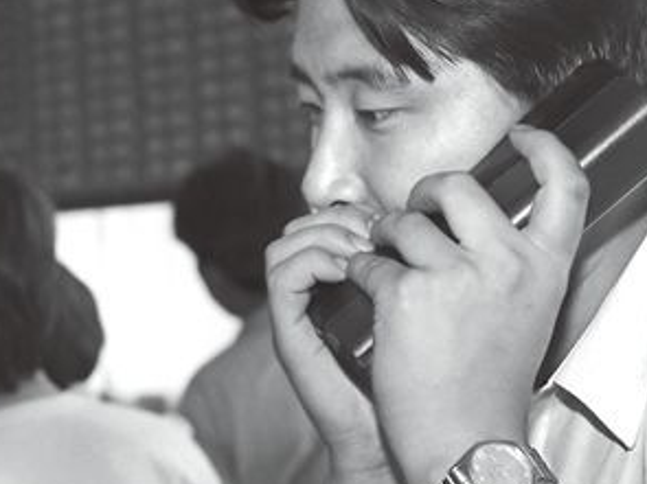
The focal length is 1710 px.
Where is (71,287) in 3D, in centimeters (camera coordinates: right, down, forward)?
(-15, 3, 99)

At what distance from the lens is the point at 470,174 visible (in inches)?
16.2

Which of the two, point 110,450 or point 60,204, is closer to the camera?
point 110,450

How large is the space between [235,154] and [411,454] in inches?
35.9

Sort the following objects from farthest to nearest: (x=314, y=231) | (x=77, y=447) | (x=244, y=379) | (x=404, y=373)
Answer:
(x=244, y=379)
(x=77, y=447)
(x=314, y=231)
(x=404, y=373)

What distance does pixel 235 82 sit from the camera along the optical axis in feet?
4.28

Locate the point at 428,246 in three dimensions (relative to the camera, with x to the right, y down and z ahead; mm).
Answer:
(24, 1, 386)

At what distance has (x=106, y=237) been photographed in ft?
4.36

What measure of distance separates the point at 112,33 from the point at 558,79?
2.92 feet

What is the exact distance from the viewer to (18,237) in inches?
35.2

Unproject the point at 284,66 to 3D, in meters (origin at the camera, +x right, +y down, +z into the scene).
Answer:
(-0.03, -0.13, 1.31)

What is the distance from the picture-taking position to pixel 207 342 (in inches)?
50.0

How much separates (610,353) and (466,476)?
10 centimetres

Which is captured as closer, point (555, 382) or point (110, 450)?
point (555, 382)

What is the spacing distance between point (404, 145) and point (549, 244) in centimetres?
9

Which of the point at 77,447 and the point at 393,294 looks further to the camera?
the point at 77,447

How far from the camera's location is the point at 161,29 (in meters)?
1.32

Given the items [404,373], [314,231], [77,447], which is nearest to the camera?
[404,373]

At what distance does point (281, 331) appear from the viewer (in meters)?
0.46

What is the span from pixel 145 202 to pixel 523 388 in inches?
37.4

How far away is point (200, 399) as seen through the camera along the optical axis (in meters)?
1.19

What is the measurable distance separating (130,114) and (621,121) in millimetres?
943

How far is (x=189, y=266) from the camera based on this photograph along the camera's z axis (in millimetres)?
1274
